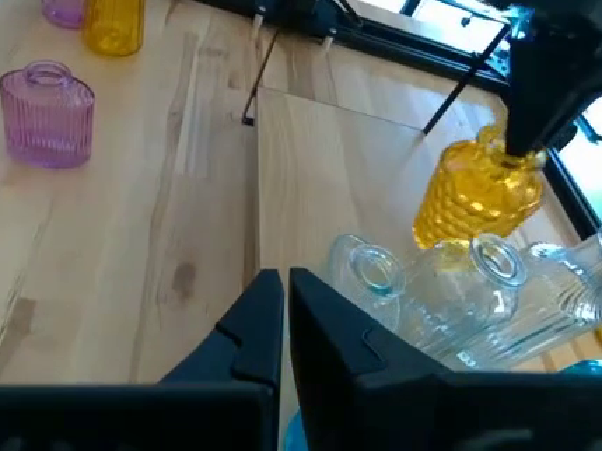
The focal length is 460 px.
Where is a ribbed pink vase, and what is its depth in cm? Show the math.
Pixel: (46, 112)
Endpoints: (47, 60), (47, 167)
Span in the image = 167 - 60 = 107 px
True span ≈ 8.6 cm
Distance from the camera = focal length · true span / span in the image = 460 · 8.6 / 107 = 37.0 cm
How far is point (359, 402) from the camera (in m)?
0.055
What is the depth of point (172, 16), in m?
0.595
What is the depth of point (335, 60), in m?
0.651
